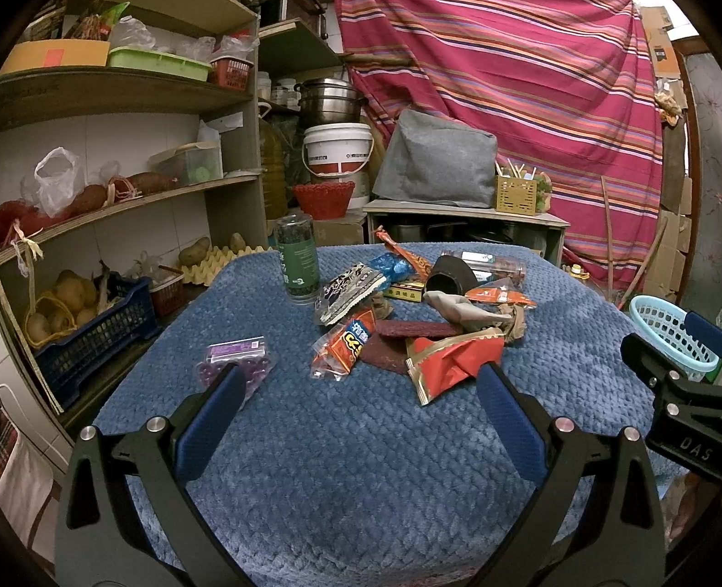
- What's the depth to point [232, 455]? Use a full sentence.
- From the lens, point [232, 455] is about 18.7 cm away.
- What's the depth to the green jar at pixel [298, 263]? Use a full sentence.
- From the lens, the green jar at pixel [298, 263] is about 40.1 cm away.
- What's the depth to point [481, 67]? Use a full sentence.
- From the lens, point [481, 67] is about 92.1 cm away.
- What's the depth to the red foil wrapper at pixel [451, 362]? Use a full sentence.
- From the lens, the red foil wrapper at pixel [451, 362] is about 23.9 cm away.
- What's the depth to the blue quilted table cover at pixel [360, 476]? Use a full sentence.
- From the lens, the blue quilted table cover at pixel [360, 476] is about 17.6 cm away.
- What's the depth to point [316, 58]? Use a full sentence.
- From the lens, point [316, 58] is about 97.6 cm away.
